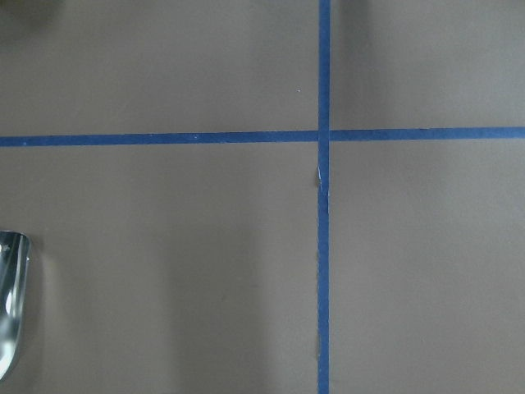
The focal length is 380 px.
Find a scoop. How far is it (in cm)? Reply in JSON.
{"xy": [9, 303], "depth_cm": 35.4}
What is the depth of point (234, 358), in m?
0.355
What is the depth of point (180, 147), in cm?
35.5
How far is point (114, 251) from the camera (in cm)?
36.2
